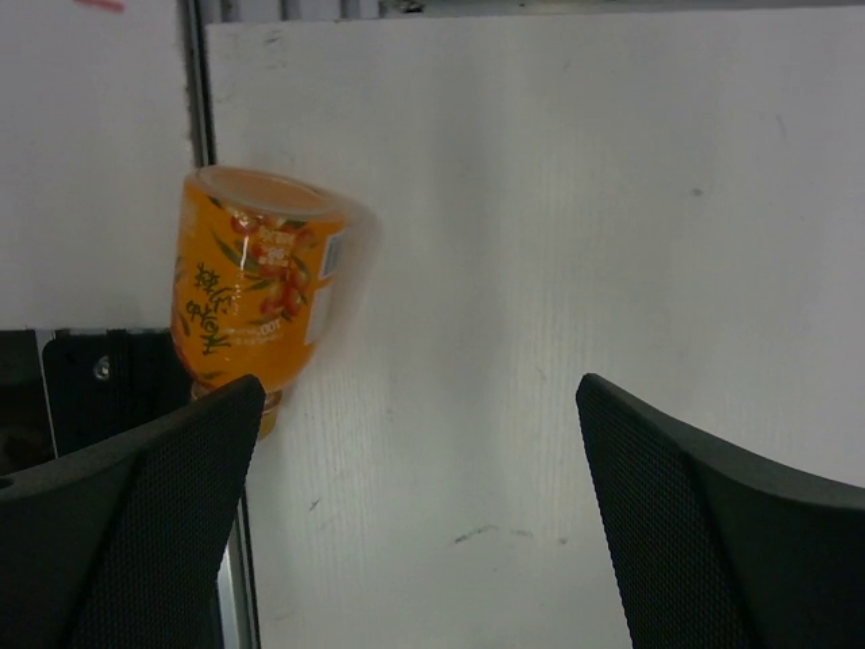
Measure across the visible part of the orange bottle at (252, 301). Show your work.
True span ≈ 6.0 cm
Opposite edges: (174, 285), (325, 317)
Apparent span = √((325 − 174)² + (317 − 285)²) = 154 px
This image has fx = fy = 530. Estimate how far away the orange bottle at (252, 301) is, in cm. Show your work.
Depth = focal length × true span / apparent span = 530 × 6.0 / 154 = 20.6 cm
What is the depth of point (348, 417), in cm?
27.5
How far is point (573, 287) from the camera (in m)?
0.26
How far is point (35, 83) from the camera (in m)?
0.24
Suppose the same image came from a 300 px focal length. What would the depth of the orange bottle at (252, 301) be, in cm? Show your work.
Depth = focal length × true span / apparent span = 300 × 6.0 / 154 = 11.7 cm
